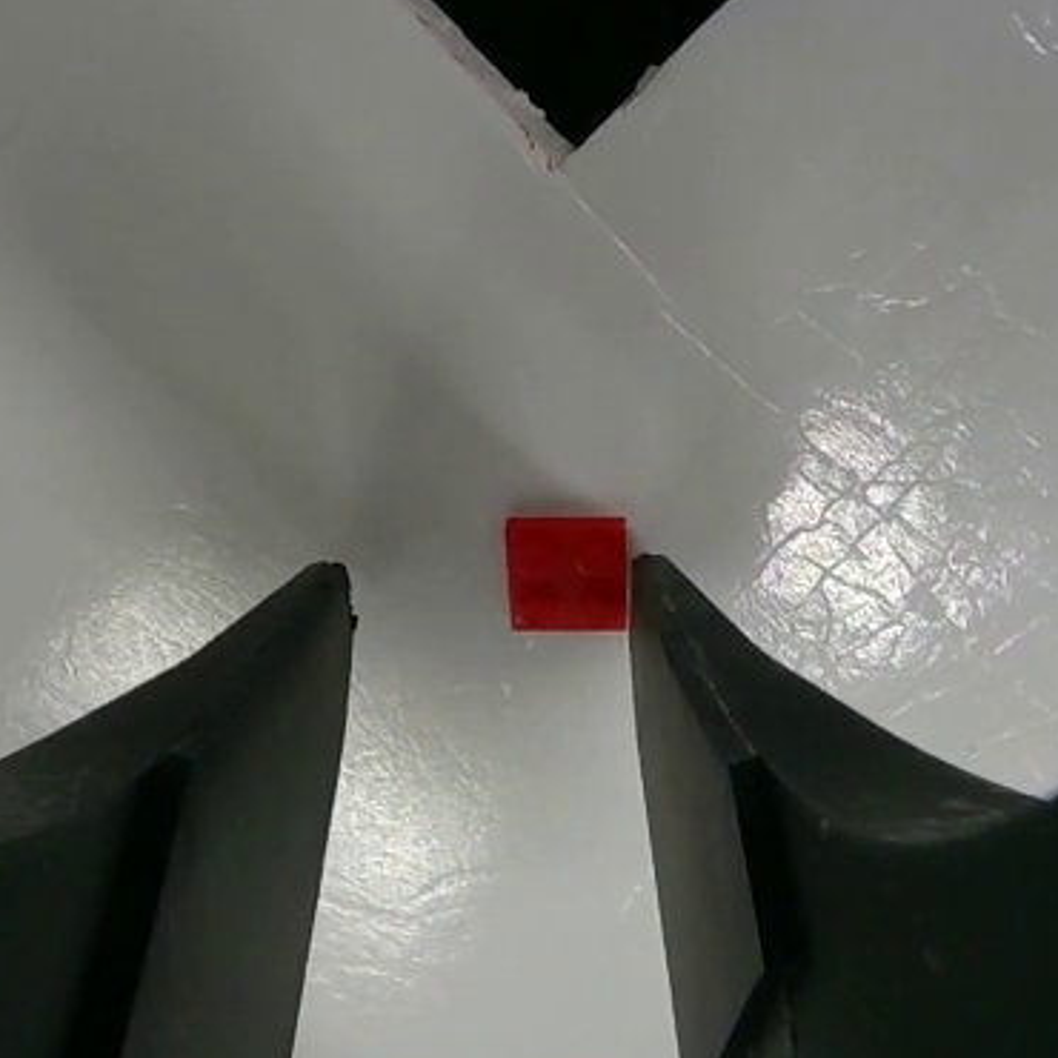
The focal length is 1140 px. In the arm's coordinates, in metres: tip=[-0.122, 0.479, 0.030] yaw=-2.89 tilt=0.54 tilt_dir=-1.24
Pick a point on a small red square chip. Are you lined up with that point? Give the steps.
Small red square chip: pixel (564, 573)
Spot straight below the gripper: (493, 559)
Offset right in the picture ≈ 0.010 m
Offset up in the picture ≈ -0.002 m
Picture right, in the arm's axes = (cos(yaw), sin(yaw)) = (cos(-2.89), sin(-2.89)) = (-0.969, -0.249)
Picture up, in the arm's axes = (-sin(yaw), cos(yaw)) = (0.249, -0.969)
Move = offset right × picture right + offset up × picture up = 0.010 × (-0.969, -0.249) + (-0.002) × (0.249, -0.969) = (-0.010, -0.001) m
Target = tip + move = (-0.122, 0.479) + (-0.010, -0.001) = (-0.132, 0.478) m
Distance to move = √((-0.010)² + (-0.001)²) = 0.010 m
Lined up (within 0.02 m)? 0.010 < 0.02, so yes
